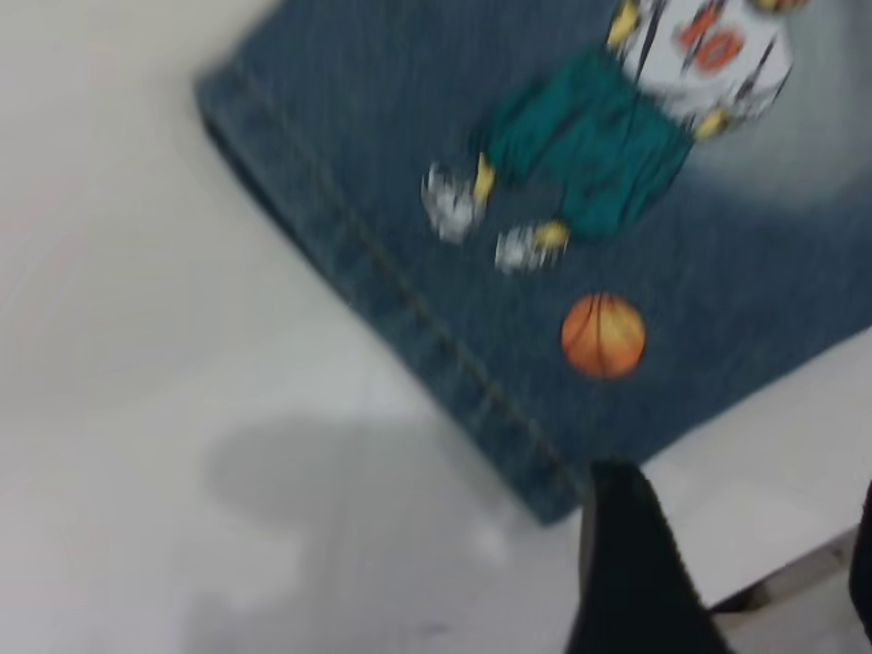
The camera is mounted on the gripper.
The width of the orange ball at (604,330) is 2.8 centimeters.
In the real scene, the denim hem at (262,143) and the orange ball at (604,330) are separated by 12.5 centimeters, point to point.
